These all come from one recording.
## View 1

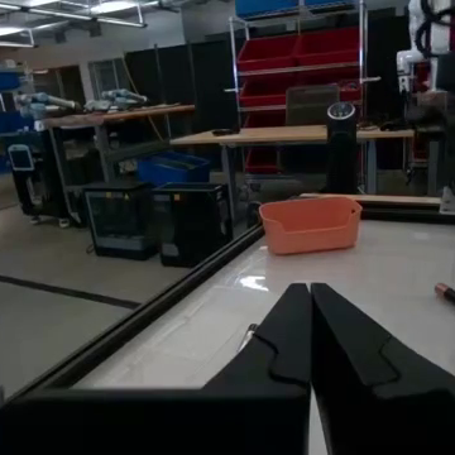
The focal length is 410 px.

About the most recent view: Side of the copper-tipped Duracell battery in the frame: right.
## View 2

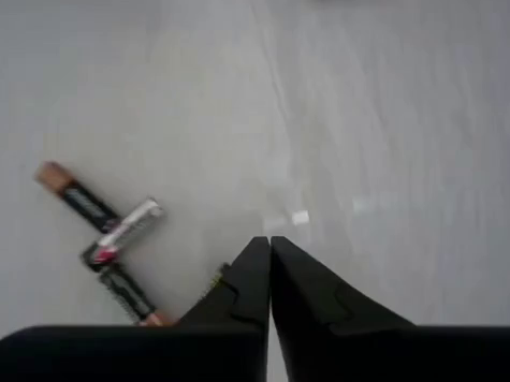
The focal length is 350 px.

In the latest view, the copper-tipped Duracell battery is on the left.
